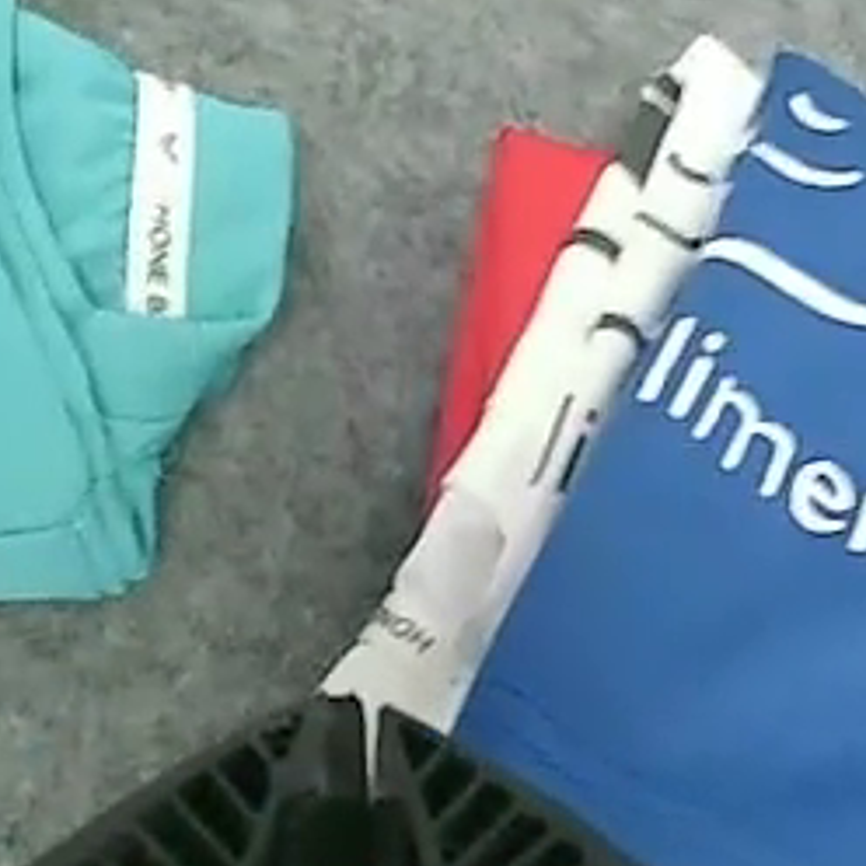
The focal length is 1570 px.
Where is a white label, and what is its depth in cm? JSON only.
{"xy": [155, 253], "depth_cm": 26.8}
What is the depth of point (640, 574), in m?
0.26
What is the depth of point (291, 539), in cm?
29.8
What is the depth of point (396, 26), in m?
0.33
